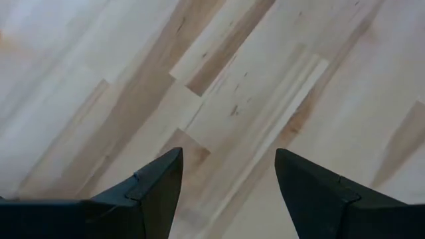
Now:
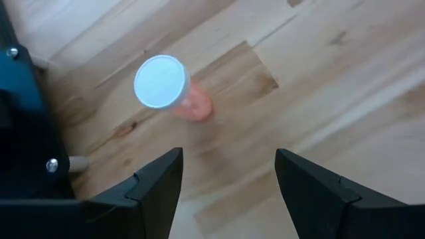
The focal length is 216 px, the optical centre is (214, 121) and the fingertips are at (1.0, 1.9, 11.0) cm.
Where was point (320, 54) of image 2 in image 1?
[227, 123]
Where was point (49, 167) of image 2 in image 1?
out of view
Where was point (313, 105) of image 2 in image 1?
[234, 158]
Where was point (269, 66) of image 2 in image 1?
[199, 141]
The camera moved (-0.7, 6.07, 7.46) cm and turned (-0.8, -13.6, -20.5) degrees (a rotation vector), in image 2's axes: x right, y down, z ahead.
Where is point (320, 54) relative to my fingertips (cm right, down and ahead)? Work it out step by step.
Same point in image 1: (227, 123)
Lens distortion: small
With the camera's turn undone = (227, 123) rotated by (0.8, 13.6, 20.5) degrees = (278, 134)
Disparity in y = 134 − 54 = 80 px
Pixels from centre = 134 − 121 = 13 px
Depth = (focal length × move down − pixels from centre × move ahead) ÷ disparity = (216 × 6.07 − 13 × 7.46) ÷ 80 = (1311.12 − 96.98) ÷ 80 = 1214.14 ÷ 80 = 15.2 cm
Right of the camera = (x − centre x) × depth ÷ focal length = (320 − 214) × 15.2 ÷ 216 = 7.5 cm
Down from the camera = (y − centre y) × depth ÷ focal length = (54 − 121) × 15.2 ÷ 216 = -4.7 cm
Offset = (right, down, depth) − fingertips = (7.5, -4.7, 15.2) − (1.0, 1.9, 11.0) = (6.5, -6.6, 4.2) cm
Between the fingers? no
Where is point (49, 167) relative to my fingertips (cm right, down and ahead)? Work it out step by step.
Same point in image 1: out of view, so can't triangulate
Estimated depth ≈ 15.6 cm
Right of the camera ≈ -12.1 cm
Down from the camera ≈ 3.4 cm
Offset = (right, down, depth) − fingertips = (-12.1, 3.4, 15.6) − (1.0, 1.9, 11.0) = (-13.1, 1.5, 4.6) cm
Between the fingers? no
